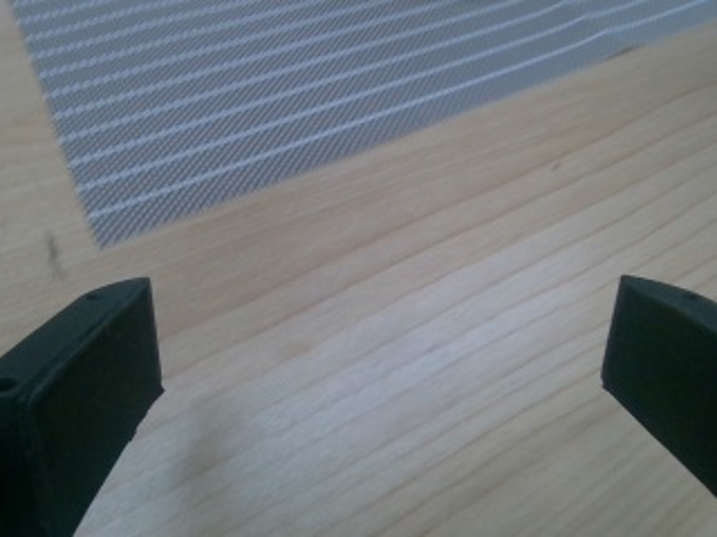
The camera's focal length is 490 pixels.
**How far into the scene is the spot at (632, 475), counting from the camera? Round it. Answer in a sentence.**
It's about 0.13 metres away.

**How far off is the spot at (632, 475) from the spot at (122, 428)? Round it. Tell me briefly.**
About 0.12 metres, straight-line.

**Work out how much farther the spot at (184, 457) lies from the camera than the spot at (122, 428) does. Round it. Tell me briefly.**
Close to 0.04 metres.

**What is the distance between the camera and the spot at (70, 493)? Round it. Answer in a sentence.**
The camera is 0.06 metres from the spot at (70, 493).

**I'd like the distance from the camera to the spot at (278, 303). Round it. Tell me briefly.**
Around 0.14 metres.

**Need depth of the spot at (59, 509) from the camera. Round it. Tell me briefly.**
0.06 metres.

